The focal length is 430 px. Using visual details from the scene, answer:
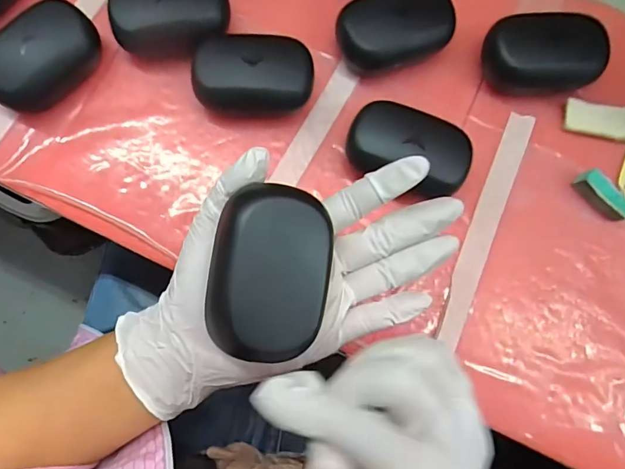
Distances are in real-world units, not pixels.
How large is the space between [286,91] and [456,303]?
0.632ft

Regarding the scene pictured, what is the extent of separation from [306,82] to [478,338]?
0.217 meters

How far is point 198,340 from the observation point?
220mm

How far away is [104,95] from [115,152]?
0.047 meters

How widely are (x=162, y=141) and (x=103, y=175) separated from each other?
5.0 cm

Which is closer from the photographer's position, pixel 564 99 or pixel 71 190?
pixel 71 190

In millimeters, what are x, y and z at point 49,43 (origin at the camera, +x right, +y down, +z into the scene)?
(-183, -133, 291)

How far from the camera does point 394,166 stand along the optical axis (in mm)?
227

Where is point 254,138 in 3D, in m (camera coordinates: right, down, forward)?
(-0.044, -0.072, 0.326)

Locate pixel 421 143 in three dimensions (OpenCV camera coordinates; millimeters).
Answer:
(73, -61, 297)

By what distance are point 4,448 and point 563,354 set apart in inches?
13.81

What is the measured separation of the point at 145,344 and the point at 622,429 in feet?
1.064

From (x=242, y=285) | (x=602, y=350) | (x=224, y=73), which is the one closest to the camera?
(x=242, y=285)

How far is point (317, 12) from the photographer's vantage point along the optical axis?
1.147 feet

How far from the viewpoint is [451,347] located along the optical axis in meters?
0.311

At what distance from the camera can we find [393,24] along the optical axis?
31.6cm

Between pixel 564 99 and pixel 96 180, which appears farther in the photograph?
pixel 564 99

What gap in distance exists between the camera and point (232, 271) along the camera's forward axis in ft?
0.638

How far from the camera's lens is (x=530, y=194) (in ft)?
1.095

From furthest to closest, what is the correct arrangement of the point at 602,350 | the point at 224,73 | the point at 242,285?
the point at 602,350
the point at 224,73
the point at 242,285

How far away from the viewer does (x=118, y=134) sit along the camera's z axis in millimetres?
315

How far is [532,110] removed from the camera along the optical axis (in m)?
0.348
